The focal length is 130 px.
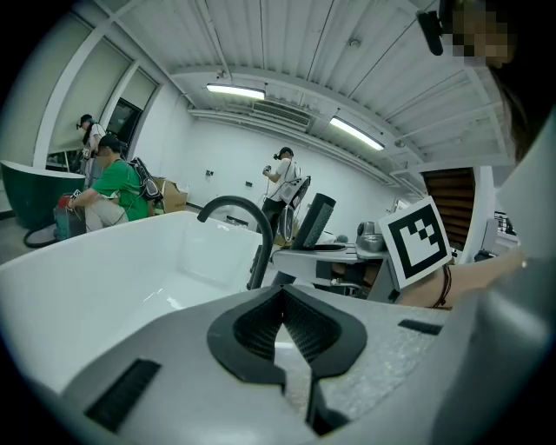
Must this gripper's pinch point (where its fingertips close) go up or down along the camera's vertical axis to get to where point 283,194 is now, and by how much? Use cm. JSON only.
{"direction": "up", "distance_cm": 42.9}

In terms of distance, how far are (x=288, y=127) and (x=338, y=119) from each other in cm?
130.0

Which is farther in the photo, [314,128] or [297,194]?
[314,128]

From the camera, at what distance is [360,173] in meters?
3.451

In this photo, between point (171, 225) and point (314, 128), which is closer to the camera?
point (171, 225)

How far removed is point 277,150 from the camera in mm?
3282

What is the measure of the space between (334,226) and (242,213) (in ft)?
8.666

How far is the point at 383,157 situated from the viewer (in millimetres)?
2777

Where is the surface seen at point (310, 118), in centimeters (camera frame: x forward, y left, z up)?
(247.3, -70.1, 232.4)

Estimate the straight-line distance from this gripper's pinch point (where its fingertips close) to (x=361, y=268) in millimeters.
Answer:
82

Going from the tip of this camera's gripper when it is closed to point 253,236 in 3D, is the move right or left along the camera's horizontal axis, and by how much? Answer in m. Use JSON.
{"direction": "left", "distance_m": 0.232}

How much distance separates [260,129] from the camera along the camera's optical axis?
309.5 cm

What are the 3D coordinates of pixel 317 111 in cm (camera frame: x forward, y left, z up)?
(225.0, -80.8, 233.8)

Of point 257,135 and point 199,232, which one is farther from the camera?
point 257,135

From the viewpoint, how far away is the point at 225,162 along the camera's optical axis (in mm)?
3281

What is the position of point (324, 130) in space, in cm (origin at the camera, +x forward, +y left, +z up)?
(286.2, -114.7, 232.0)

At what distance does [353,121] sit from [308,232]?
320.5cm

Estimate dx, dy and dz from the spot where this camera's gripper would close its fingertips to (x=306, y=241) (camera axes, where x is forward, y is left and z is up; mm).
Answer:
(58, -27, 28)

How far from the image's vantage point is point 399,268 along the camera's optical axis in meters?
0.094

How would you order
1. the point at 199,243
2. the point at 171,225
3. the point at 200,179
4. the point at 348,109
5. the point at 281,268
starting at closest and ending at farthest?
the point at 281,268 < the point at 171,225 < the point at 199,243 < the point at 348,109 < the point at 200,179

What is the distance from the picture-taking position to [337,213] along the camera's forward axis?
3.640 meters

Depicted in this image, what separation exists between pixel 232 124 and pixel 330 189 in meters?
3.303

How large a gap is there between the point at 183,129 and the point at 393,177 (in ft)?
20.293

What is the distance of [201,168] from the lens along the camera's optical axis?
128.39 inches

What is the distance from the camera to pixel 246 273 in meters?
1.060

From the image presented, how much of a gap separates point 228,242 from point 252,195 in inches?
101.70

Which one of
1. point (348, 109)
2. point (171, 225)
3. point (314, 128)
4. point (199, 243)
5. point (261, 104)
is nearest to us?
point (171, 225)
